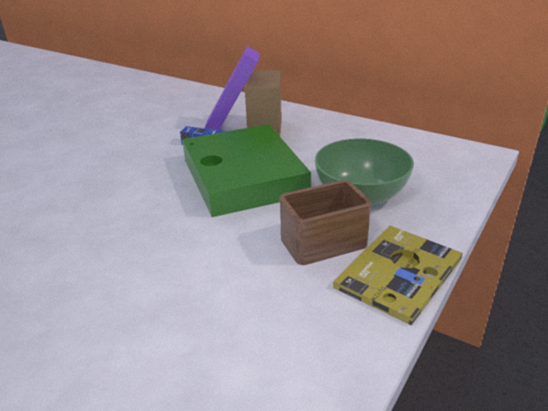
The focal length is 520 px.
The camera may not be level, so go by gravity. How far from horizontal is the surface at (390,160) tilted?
~68°
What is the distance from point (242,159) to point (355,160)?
~184 mm
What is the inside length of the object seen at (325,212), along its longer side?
~92 mm
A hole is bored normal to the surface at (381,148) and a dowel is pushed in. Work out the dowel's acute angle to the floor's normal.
~79°
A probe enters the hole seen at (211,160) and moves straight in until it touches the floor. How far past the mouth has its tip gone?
~13 mm
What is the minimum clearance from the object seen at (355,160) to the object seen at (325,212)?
~5 mm
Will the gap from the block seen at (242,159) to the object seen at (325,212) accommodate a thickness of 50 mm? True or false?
true
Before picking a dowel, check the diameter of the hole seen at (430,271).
~19 mm
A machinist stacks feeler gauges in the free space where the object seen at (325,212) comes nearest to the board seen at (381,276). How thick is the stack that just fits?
~7 mm
